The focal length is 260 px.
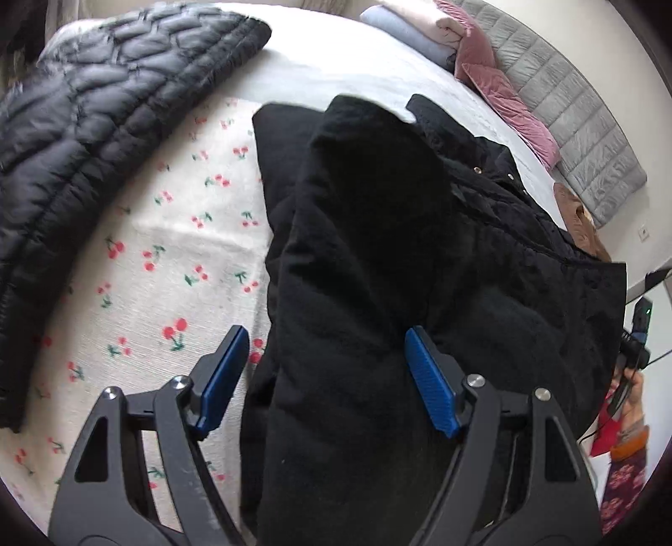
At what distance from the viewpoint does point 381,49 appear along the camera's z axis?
646mm

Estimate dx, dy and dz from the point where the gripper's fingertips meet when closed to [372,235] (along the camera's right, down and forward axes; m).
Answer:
(0.023, -0.051, 0.001)

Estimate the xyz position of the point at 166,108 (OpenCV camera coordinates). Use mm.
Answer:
(-129, -126, 146)

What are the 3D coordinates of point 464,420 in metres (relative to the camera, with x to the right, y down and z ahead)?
(0.039, 0.044, 0.057)

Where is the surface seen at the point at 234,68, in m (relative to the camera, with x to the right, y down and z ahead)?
(-0.119, -0.252, 0.239)

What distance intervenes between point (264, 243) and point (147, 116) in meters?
0.135

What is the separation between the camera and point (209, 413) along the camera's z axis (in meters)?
0.063

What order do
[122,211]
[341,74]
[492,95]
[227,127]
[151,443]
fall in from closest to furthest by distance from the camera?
[151,443], [122,211], [227,127], [341,74], [492,95]

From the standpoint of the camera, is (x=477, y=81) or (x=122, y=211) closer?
(x=122, y=211)

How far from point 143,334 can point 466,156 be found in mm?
368

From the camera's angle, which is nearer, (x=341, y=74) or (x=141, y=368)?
(x=141, y=368)

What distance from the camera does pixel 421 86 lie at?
1.733ft

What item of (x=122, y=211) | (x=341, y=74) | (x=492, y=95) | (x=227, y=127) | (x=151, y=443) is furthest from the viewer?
(x=492, y=95)

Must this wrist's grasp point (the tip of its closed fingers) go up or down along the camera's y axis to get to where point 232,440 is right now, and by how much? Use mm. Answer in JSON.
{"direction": "down", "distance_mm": 49}

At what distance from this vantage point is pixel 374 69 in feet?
1.499

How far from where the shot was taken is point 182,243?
0.135 meters

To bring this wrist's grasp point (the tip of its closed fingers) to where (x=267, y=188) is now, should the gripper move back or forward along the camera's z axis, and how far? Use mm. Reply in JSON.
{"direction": "forward", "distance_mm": 28}

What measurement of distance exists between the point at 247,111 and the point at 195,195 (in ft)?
0.422

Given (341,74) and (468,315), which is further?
(341,74)

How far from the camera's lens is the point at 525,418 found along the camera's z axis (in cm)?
5.3

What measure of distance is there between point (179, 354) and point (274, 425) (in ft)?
0.199

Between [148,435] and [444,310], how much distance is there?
0.180 m

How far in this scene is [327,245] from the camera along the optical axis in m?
0.110

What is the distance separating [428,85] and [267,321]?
0.784 metres

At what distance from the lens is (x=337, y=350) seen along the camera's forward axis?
0.100 metres

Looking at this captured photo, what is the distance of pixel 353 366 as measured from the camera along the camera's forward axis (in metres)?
0.098

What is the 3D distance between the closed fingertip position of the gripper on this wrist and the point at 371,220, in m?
0.063
